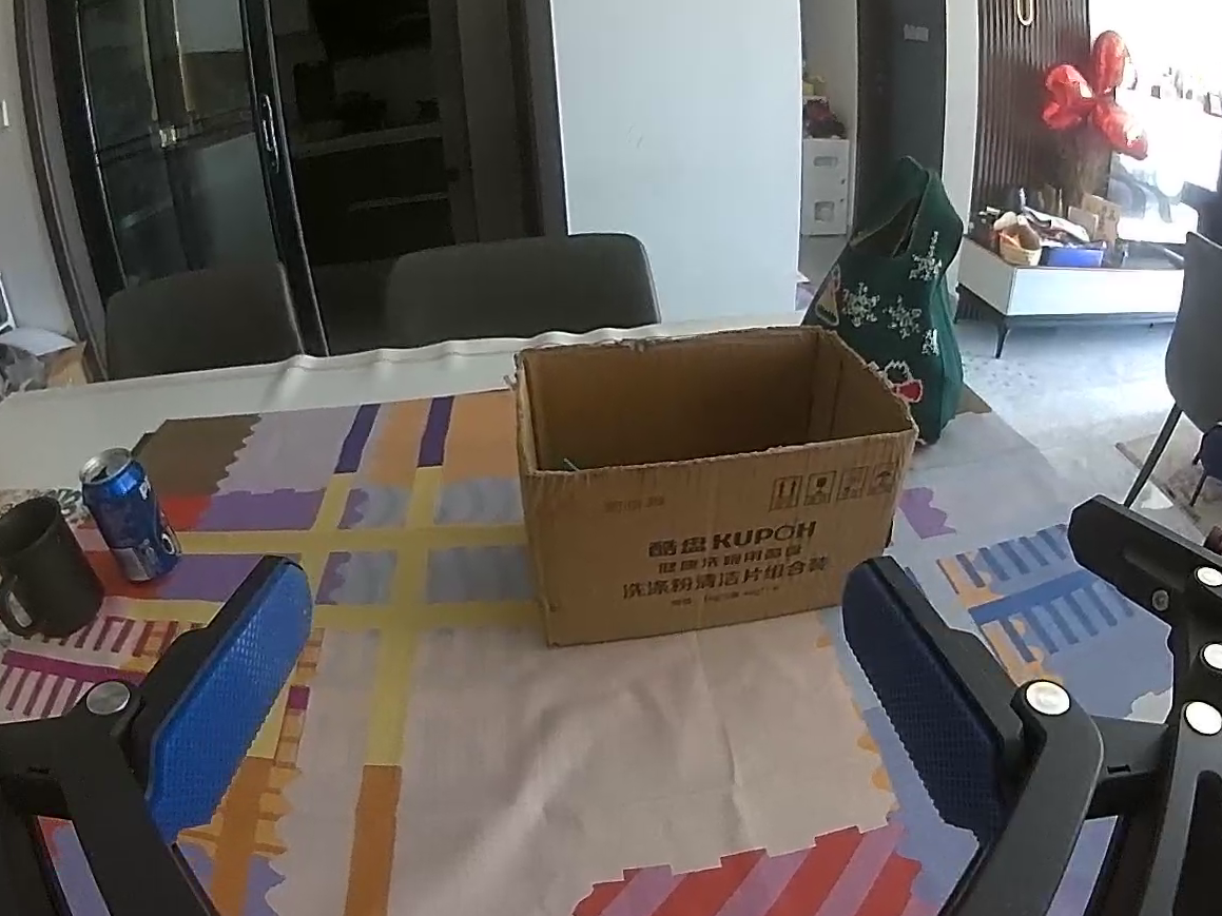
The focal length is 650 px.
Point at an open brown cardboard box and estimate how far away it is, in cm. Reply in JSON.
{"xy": [691, 505], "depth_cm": 34.5}
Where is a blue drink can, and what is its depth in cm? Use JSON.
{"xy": [129, 515], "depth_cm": 42.5}
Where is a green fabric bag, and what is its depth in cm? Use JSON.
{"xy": [902, 305], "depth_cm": 52.2}
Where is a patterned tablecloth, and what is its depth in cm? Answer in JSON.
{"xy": [480, 768], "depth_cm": 32.4}
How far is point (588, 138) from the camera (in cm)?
144.8
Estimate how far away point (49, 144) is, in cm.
134.5
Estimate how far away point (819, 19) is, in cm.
337.1
